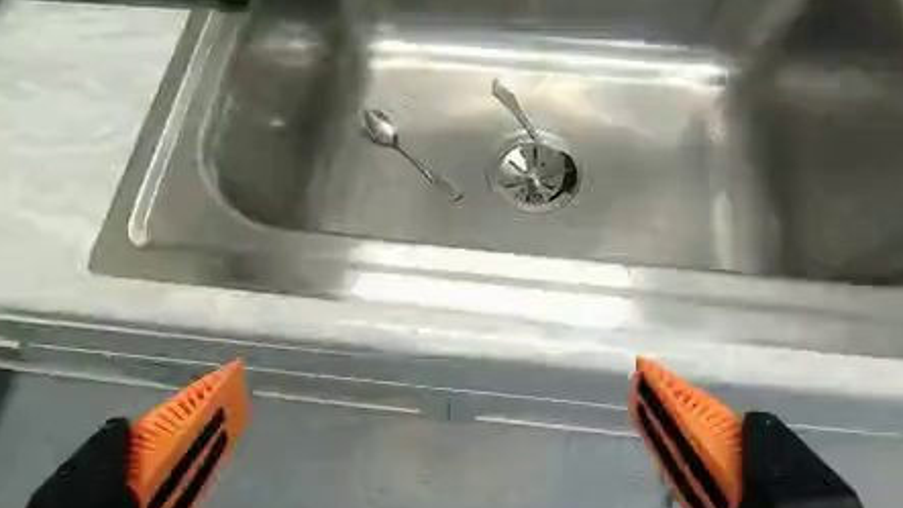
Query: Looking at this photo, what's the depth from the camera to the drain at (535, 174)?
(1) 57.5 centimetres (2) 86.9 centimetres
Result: (1) 57.5 centimetres
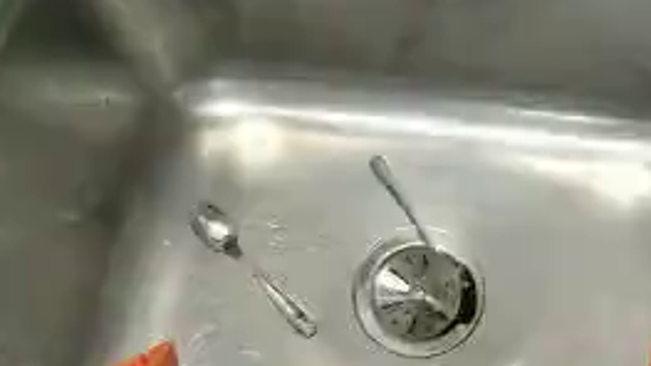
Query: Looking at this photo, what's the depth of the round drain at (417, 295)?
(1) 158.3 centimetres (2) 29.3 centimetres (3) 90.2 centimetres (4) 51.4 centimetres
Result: (4) 51.4 centimetres
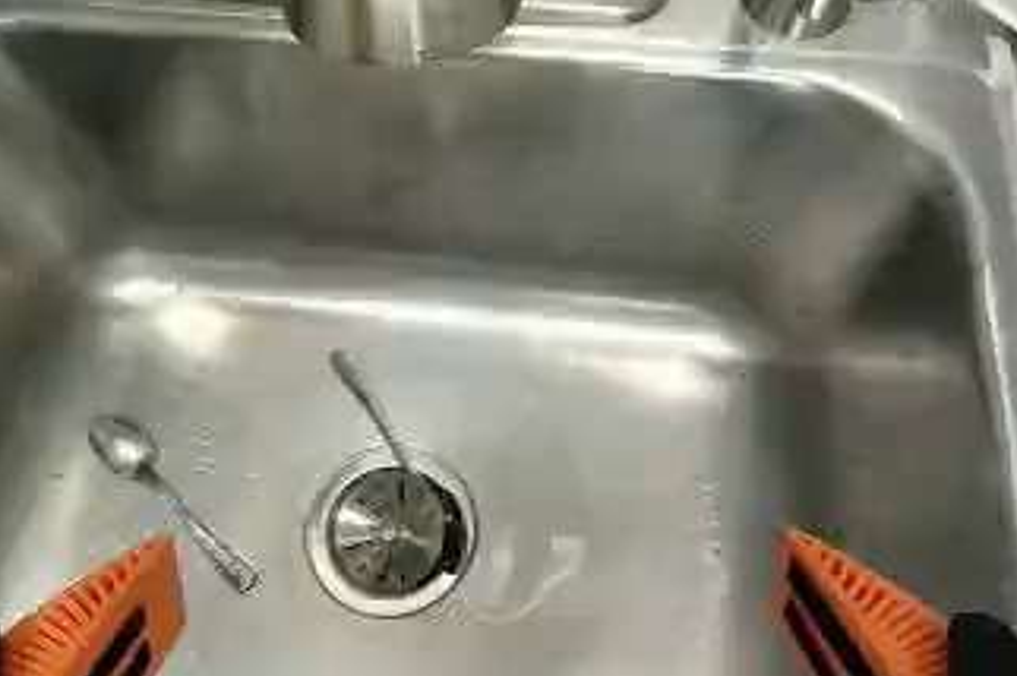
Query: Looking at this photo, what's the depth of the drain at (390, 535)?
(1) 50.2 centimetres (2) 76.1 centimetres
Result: (1) 50.2 centimetres
